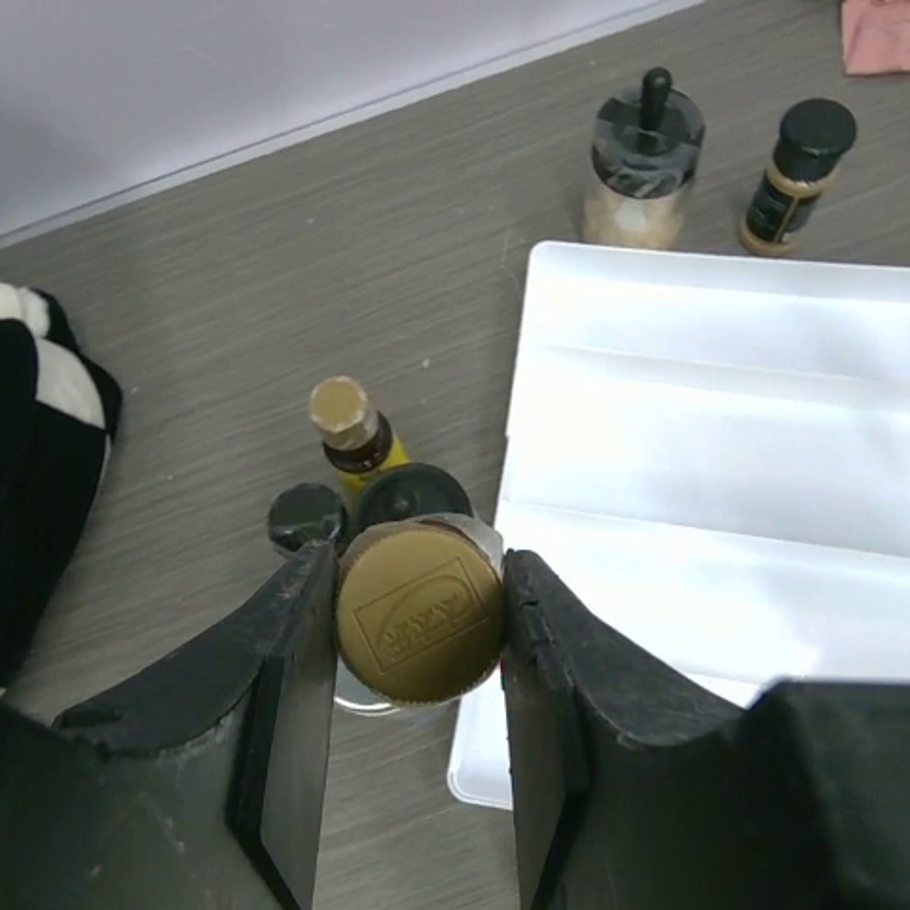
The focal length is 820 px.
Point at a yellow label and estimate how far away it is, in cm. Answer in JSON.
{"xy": [355, 482], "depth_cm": 43.3}
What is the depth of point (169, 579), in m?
0.520
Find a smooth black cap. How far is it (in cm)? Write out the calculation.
Pixel: (818, 122)
Edge pixels: (783, 116), (838, 161)
Size in pixels = √((838 - 783)² + (161 - 116)²) = 71 px
Physical size ≈ 3.9 cm
Distance from the camera = focal length · physical size / size in pixels = 820 · 3.9 / 71 = 45.0 cm
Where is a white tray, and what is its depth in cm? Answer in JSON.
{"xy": [751, 463], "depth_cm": 49.7}
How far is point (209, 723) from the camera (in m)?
0.069
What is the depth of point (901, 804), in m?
0.032
